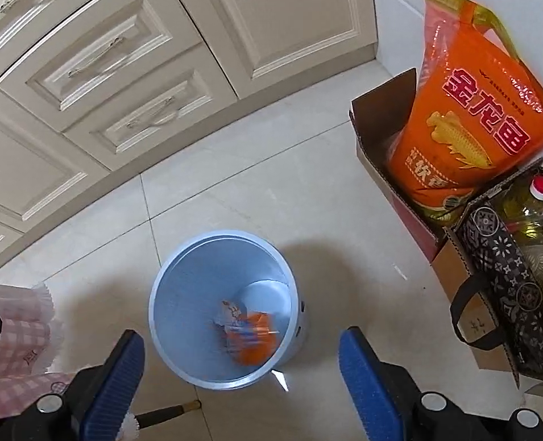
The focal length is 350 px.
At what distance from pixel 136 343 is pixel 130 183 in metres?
0.978

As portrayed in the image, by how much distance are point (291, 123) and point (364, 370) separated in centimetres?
87.6

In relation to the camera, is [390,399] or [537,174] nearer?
[390,399]

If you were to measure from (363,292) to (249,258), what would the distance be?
0.264 m

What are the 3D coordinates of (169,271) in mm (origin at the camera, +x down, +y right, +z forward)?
(84, -170, 565)

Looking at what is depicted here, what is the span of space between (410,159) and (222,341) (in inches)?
20.89

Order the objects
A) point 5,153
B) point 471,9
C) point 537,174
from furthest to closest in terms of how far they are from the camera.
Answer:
point 5,153, point 537,174, point 471,9

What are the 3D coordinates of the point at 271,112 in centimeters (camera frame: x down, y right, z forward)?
(-30.0, 0.3, 94.4)

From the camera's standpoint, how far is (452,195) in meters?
0.606

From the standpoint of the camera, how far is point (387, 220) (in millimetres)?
762

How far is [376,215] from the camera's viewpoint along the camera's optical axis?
77.3 cm

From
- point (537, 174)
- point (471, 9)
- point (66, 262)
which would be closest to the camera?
point (471, 9)

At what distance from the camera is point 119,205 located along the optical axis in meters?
0.975

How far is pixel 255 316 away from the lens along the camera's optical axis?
724mm

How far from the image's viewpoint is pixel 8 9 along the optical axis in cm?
41.1

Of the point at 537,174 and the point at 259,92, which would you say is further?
the point at 259,92

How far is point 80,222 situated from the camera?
1001 millimetres

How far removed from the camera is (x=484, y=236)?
41.7cm

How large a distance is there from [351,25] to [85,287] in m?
1.026

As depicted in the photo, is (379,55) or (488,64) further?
(379,55)

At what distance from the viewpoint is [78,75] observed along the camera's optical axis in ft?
2.016

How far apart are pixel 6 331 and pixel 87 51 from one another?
54.2 centimetres

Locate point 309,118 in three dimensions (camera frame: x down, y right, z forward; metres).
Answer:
(-0.271, 0.103, 0.906)
